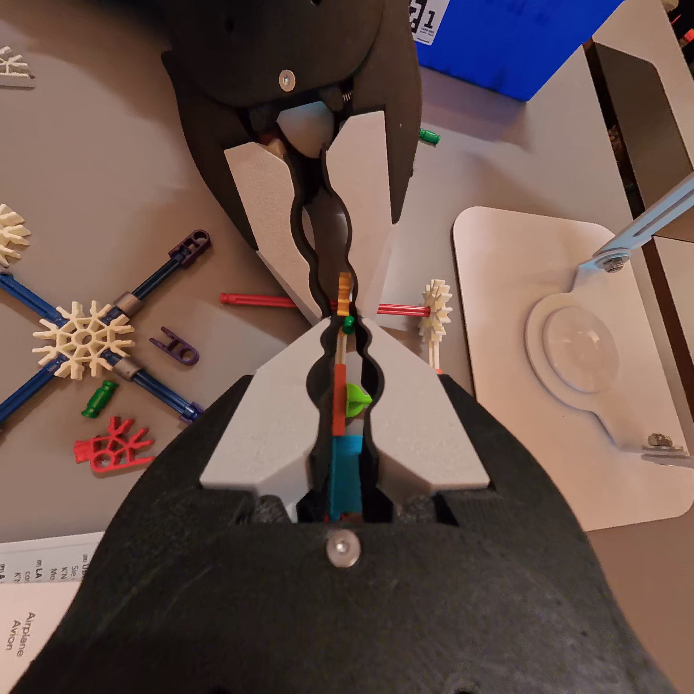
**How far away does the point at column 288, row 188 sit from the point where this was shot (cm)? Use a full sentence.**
The photo places the point at column 288, row 188 at a depth of 12.4 cm.

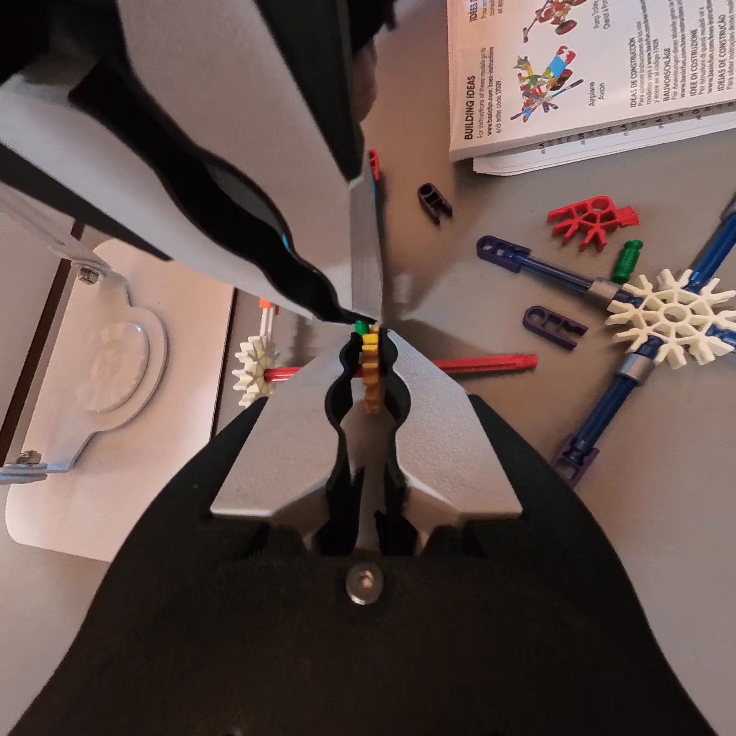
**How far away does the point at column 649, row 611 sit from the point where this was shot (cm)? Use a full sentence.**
The photo places the point at column 649, row 611 at a depth of 10.1 cm.

